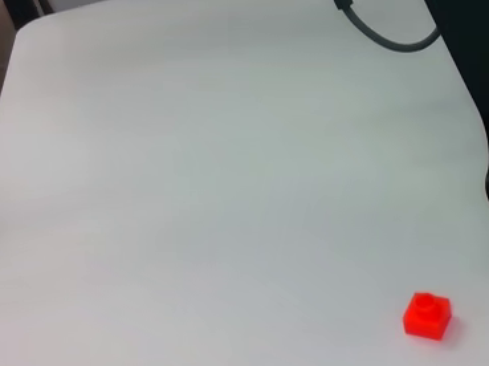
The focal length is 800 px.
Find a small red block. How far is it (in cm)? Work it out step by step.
Location: (427, 320)
Endpoints: (406, 310), (448, 322)
Apparent size = √((448 - 406)² + (322 - 310)²) = 44 px
Actual size ≈ 1.8 cm
Distance = focal length × actual size / apparent size = 800 × 1.8 / 44 = 32.7 cm
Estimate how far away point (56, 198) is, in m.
0.465
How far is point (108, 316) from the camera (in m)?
0.375
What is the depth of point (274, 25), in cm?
60.6
